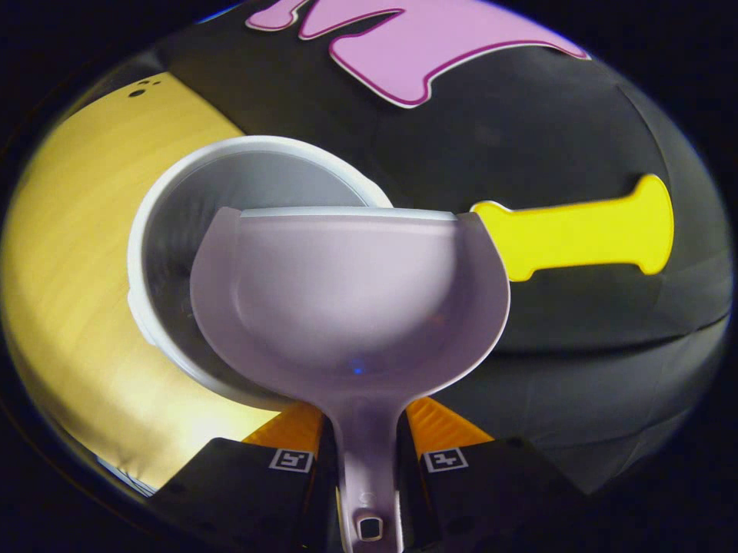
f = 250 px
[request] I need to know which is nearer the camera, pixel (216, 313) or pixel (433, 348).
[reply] pixel (216, 313)
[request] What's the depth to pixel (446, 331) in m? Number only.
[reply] 0.163
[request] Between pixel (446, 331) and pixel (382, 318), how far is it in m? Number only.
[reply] 0.046
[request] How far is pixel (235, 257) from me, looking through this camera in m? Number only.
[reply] 0.162
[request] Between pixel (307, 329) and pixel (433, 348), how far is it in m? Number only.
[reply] 0.087
